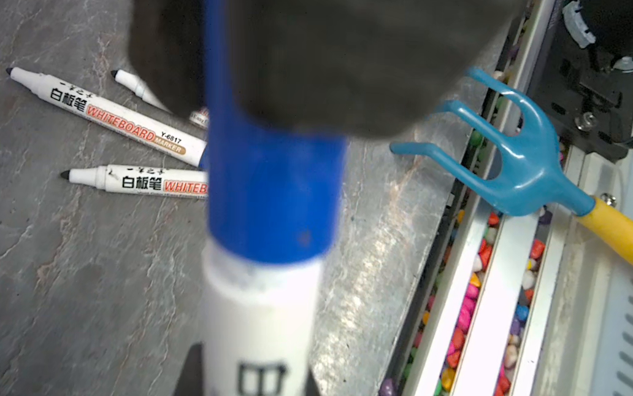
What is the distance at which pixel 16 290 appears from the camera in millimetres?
187

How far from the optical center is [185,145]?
216mm

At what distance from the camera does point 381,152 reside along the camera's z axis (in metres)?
0.270

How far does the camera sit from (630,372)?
0.286m

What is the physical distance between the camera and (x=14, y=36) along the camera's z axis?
8.18 inches

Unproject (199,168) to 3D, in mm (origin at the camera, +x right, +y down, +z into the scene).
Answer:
(-66, -16, 226)

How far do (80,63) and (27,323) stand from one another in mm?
135

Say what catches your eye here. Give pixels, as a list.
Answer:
- white pen (260,318)

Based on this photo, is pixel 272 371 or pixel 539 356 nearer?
pixel 272 371

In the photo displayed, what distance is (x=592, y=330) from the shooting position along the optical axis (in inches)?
11.25

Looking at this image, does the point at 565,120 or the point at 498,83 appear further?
the point at 565,120

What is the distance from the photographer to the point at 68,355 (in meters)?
0.190

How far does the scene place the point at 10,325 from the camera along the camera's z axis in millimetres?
183

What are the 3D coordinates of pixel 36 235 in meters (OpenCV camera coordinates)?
(-0.143, 0.019, 0.194)

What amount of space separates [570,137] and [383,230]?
153mm

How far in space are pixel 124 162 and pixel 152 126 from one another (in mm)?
26

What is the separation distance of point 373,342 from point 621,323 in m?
0.153

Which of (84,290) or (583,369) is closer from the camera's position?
(84,290)
